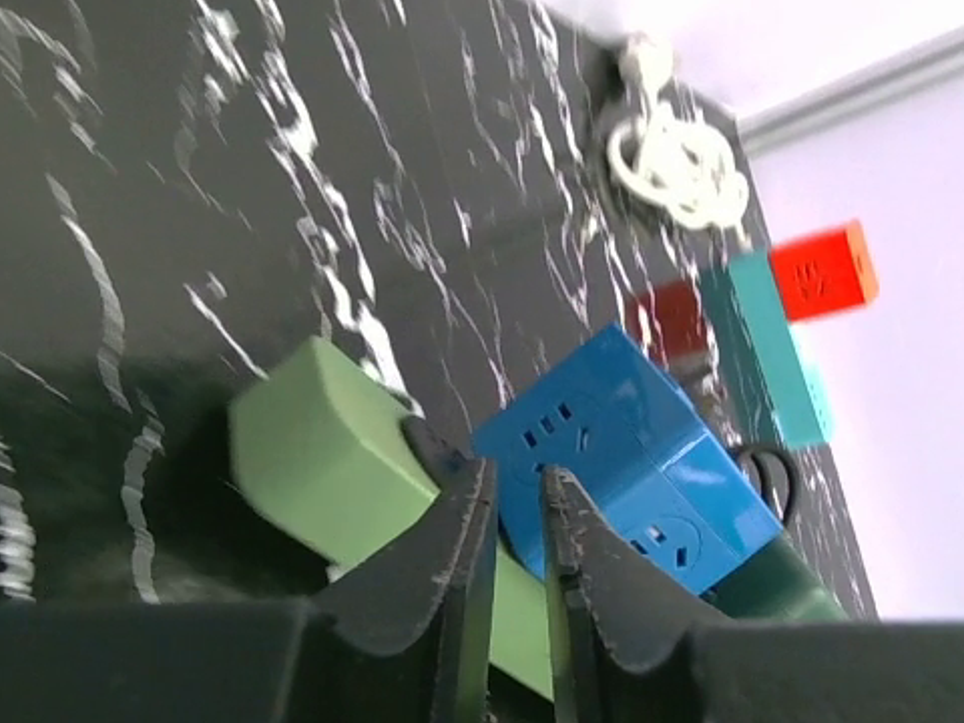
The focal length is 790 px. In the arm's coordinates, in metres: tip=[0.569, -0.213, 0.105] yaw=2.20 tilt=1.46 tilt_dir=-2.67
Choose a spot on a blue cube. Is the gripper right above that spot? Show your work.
Blue cube: pixel (617, 468)
Going straight down, the gripper lands at: (325, 537)
Error right in the picture ≈ 0.049 m
Error up in the picture ≈ 0.022 m
Picture right, in the arm's axes = (cos(yaw), sin(yaw)) = (cos(2.20), sin(2.20)) = (-0.589, 0.808)
Picture up, in the arm's axes = (-sin(yaw), cos(yaw)) = (-0.808, -0.589)
Move = error right * picture right + error up * picture up = 0.049 * (-0.589, 0.808) + 0.022 * (-0.808, -0.589) = (-0.047, 0.027) m
New position = tip + move = (0.569, -0.213) + (-0.047, 0.027) = (0.522, -0.186) m
Distance to move = sqrt((-0.047)^2 + 0.027^2) = 0.054 m
Lined up (within 0.02 m)? 0.054 >= 0.02, so no
